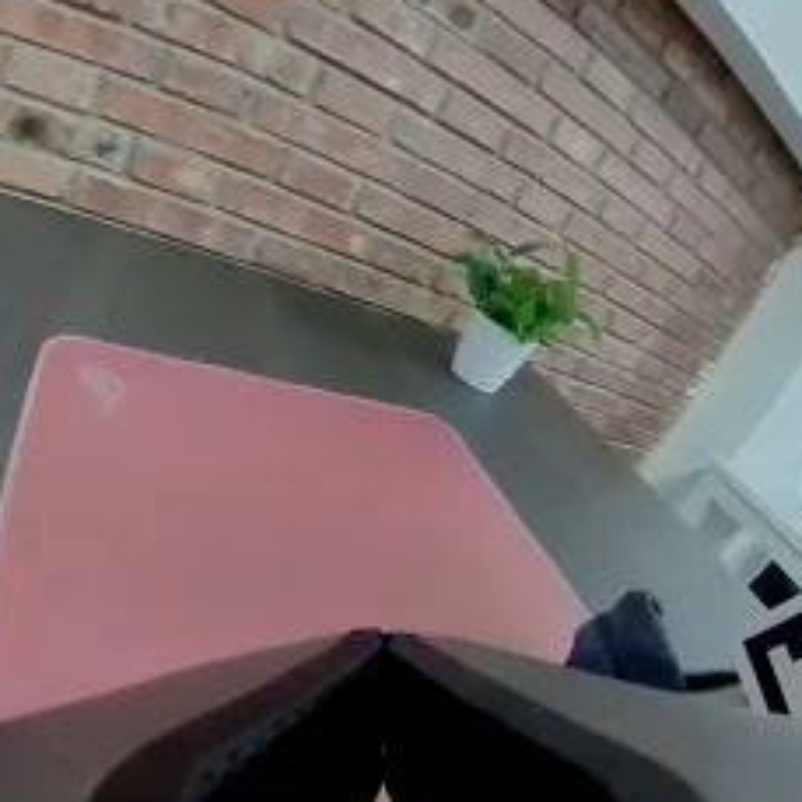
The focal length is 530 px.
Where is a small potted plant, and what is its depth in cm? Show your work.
Position in the image: (523, 309)
Edge pixels: (474, 312), (586, 320)
Apparent span = √((586 − 474)² + (320 − 312)²) = 112 px
Real span ≈ 15.2 cm
Distance = focal length × real span / apparent span = 530 × 15.2 / 112 = 71.9 cm
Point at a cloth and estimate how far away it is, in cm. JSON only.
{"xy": [625, 646], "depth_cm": 28.9}
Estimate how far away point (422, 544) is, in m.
0.377
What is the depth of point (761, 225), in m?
1.066
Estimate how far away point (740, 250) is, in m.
1.081
